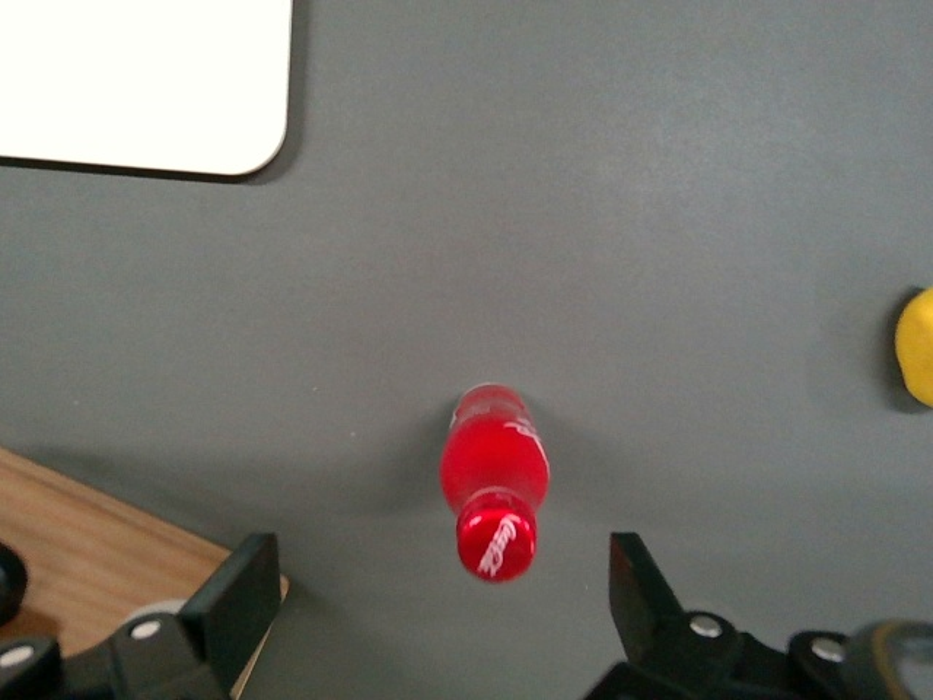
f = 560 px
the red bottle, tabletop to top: 18.7 cm
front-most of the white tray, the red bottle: the red bottle
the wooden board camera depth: 31.2 cm
